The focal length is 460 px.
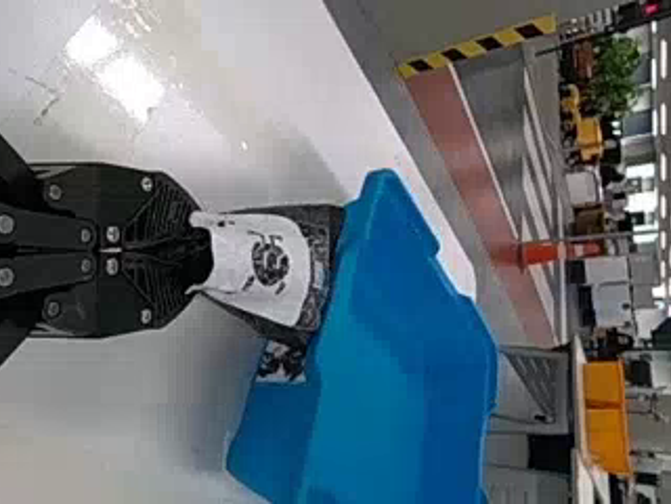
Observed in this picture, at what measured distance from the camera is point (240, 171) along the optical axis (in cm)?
30.2

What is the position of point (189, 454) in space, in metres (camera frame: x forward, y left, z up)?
(0.245, 0.078, -0.109)

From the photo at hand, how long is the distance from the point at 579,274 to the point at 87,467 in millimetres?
9822

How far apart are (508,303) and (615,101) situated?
6.439m

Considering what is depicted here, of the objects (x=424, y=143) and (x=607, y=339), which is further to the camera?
(x=607, y=339)

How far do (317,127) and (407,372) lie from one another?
0.271 m

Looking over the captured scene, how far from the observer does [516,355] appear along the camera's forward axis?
2180 mm

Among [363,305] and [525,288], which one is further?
[525,288]

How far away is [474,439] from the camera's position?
463 mm

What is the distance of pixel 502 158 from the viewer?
14.789 feet

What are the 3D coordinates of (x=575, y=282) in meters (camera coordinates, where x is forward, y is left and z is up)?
(8.731, -4.689, -0.593)

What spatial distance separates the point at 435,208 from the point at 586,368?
184.3 centimetres

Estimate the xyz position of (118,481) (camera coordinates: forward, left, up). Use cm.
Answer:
(21.2, 10.1, -10.7)

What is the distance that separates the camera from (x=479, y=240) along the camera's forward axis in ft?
11.881

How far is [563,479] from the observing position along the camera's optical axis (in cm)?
235.5

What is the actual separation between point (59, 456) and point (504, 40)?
247.9 cm

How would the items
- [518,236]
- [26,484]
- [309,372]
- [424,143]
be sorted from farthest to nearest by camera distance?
[518,236]
[424,143]
[309,372]
[26,484]

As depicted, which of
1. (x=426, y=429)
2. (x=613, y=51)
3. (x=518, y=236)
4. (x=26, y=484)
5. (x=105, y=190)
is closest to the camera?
(x=105, y=190)

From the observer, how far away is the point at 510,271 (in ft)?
14.631

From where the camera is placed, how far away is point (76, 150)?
0.212 meters

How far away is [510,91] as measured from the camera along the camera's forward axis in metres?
5.257

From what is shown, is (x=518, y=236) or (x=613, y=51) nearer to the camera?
(x=518, y=236)

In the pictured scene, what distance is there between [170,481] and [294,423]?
0.231ft
